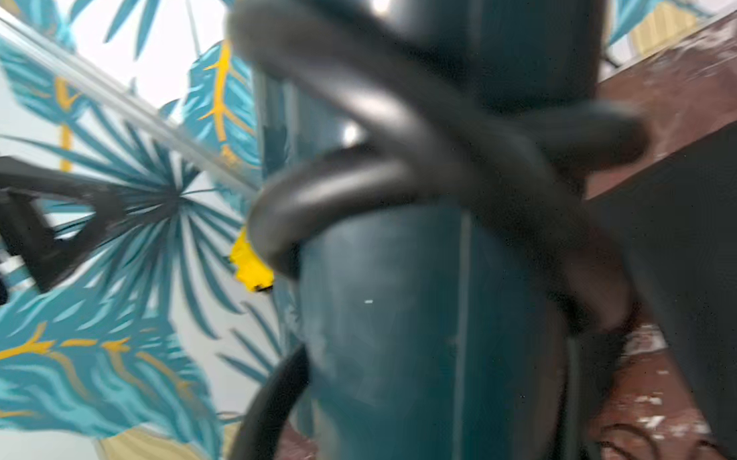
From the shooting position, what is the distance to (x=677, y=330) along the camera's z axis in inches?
12.28

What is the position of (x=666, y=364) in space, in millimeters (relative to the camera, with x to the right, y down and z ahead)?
(242, 102, 340)

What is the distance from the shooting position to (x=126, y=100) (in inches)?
32.67

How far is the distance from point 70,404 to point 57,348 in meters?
0.073

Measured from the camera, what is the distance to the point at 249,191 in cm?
94.3

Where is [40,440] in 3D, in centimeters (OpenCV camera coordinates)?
(-42.0, 25.4, 66.0)

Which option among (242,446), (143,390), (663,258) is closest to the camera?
(242,446)

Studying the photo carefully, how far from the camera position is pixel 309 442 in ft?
2.105

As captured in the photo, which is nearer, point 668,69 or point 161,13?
point 668,69

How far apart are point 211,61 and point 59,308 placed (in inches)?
15.77

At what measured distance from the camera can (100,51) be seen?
777 mm

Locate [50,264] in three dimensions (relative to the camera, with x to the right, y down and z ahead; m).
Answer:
(-0.157, 0.016, 0.250)

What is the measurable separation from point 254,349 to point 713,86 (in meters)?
0.800

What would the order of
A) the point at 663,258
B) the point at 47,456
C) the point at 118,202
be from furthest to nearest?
the point at 47,456
the point at 663,258
the point at 118,202

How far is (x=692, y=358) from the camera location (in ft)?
0.980

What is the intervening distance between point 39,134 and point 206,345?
394 millimetres

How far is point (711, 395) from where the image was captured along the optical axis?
0.283m

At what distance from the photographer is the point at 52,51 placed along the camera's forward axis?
2.543ft

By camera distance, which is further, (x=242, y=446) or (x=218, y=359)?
(x=218, y=359)

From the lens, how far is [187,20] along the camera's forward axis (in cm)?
69.1

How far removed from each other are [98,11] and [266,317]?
0.537 meters

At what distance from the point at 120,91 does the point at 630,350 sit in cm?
85.1

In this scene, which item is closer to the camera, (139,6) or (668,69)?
(668,69)
